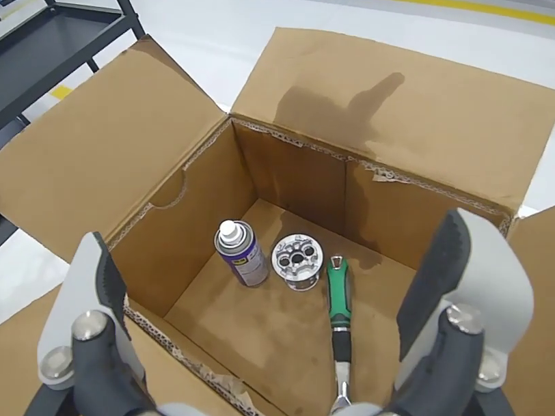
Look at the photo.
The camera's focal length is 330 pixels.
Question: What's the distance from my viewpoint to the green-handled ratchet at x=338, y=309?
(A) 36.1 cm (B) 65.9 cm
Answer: A

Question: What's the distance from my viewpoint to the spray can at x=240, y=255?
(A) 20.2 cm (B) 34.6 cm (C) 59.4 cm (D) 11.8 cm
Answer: B

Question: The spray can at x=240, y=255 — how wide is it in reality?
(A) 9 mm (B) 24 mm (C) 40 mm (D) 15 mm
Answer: C

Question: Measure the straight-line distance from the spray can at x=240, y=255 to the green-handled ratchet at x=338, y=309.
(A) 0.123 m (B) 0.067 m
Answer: A

